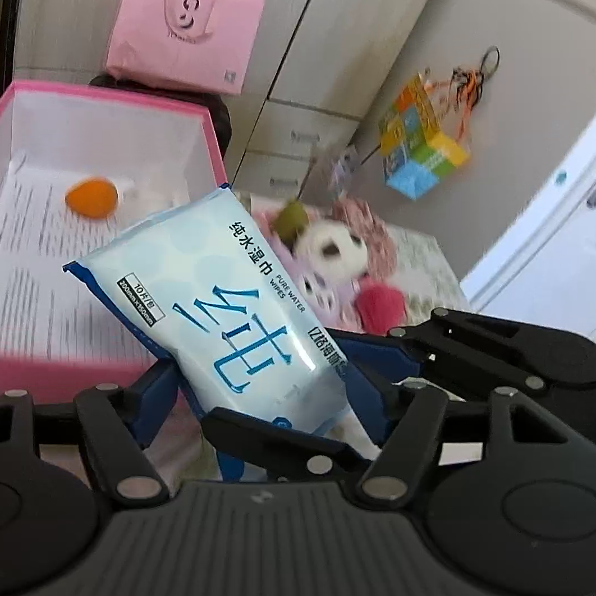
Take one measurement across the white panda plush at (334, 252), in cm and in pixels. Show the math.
Real span ≈ 7.7 cm
Endpoints: (304, 229), (362, 275)
Span in pixels = √((362 − 304)² + (275 − 229)²) = 74 px
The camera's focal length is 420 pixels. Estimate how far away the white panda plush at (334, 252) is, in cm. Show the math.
Depth = focal length × real span / span in pixels = 420 × 7.7 / 74 = 43.7 cm
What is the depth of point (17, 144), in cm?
37.2
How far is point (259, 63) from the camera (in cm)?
103.7
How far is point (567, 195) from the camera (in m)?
0.707
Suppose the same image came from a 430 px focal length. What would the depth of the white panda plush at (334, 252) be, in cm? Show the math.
Depth = focal length × real span / span in pixels = 430 × 7.7 / 74 = 44.7 cm
